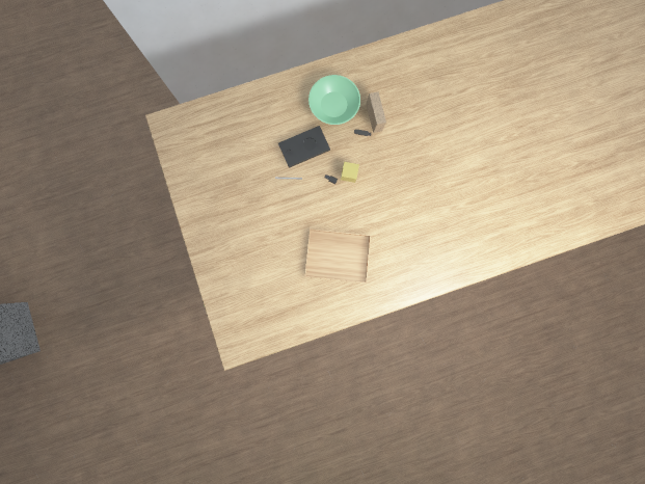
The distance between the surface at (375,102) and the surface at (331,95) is 0.12 metres.
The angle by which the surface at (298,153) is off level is 1°.
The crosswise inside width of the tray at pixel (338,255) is 0.11 metres.
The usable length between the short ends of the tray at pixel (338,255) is 0.14 metres.
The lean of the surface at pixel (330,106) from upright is 90°.
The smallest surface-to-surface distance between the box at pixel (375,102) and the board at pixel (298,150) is 0.11 metres.
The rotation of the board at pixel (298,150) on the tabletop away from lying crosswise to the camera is 24°.
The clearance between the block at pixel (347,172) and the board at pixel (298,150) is 0.05 metres.
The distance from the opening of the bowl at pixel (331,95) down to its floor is 0.03 metres.
